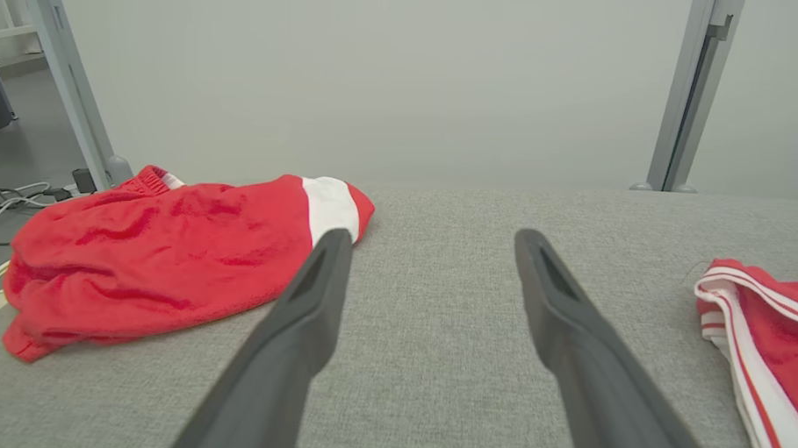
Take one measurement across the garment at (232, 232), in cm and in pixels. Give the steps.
Actual span ≈ 26.6 cm
Edge pixels: (3, 284), (370, 201)
Span in the image = √((370 − 3)² + (284 − 201)²) = 376 px
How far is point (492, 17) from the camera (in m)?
0.618
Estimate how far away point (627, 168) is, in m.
0.714
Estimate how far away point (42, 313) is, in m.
0.240
